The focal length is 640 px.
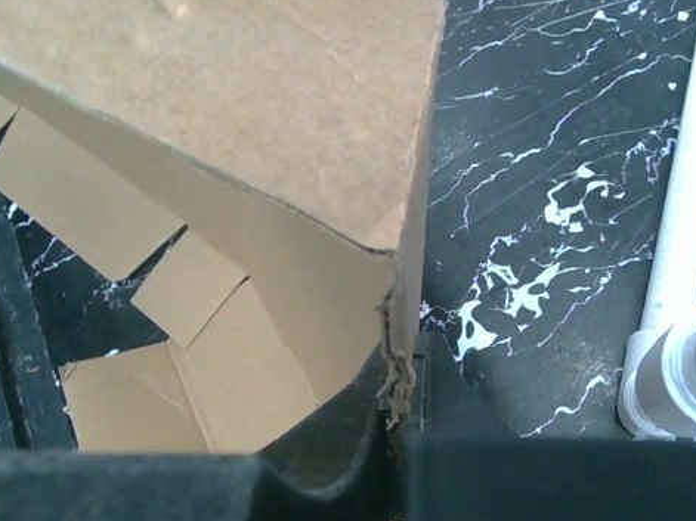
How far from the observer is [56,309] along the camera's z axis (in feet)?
1.450

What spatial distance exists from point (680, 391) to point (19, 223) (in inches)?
17.69

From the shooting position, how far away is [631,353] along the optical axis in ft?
0.974

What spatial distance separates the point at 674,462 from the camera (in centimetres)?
3.1

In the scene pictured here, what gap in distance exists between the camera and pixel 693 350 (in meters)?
0.137

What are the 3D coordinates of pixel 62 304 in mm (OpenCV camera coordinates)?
(-180, 29, 441)

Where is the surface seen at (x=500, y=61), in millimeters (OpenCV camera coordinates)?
(96, -125, 393)

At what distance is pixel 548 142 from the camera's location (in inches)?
14.40

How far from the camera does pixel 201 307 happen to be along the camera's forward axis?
40.5 centimetres

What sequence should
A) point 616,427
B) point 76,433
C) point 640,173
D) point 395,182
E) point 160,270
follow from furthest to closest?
1. point 160,270
2. point 76,433
3. point 640,173
4. point 616,427
5. point 395,182

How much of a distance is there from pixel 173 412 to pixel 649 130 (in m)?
0.317

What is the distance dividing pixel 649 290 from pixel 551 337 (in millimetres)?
57

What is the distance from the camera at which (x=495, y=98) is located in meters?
0.386

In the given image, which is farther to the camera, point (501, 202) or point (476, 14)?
point (476, 14)

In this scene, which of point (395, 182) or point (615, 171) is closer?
point (395, 182)

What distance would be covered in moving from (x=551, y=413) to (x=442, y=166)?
0.158 metres

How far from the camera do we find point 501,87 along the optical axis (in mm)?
387

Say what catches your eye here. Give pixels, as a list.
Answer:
- cardboard [186,42]
